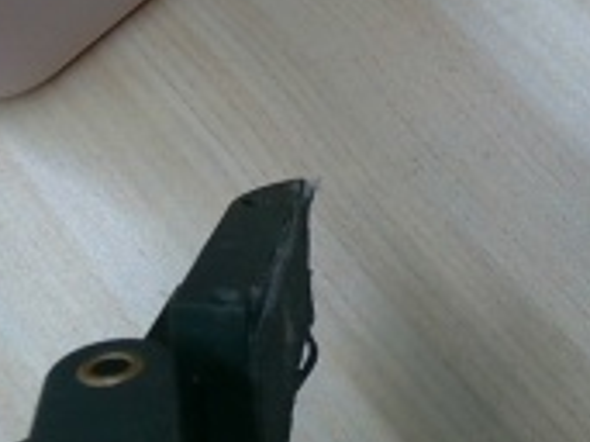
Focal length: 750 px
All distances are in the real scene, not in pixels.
Point (388, 219) and point (84, 5): distance? 68 millimetres
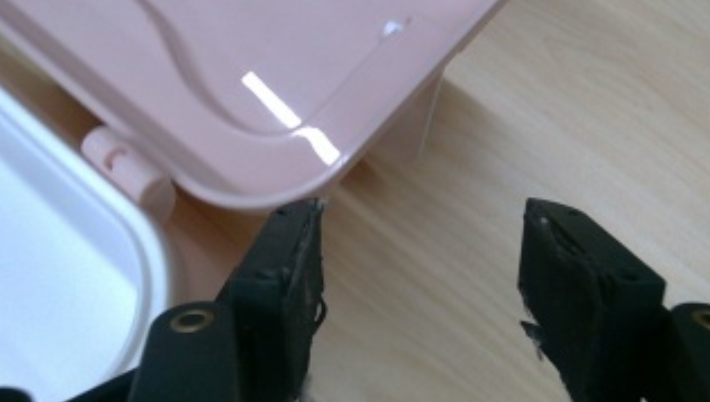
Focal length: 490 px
Point (612, 176) and point (389, 344): distance? 129 millimetres
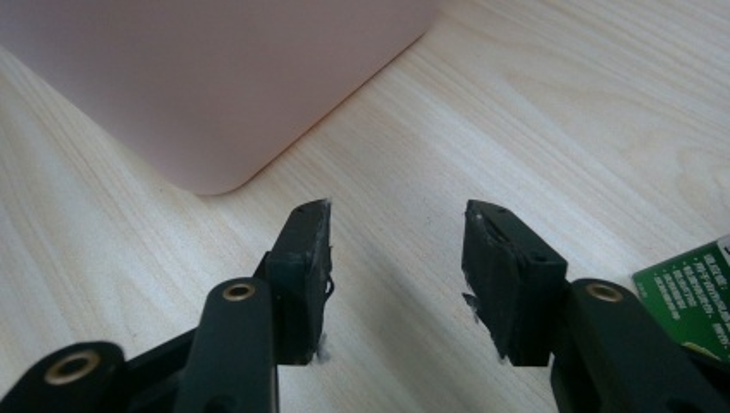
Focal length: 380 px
The pink box @ (214, 85) and the green label @ (701, 288): distance? 146 millimetres
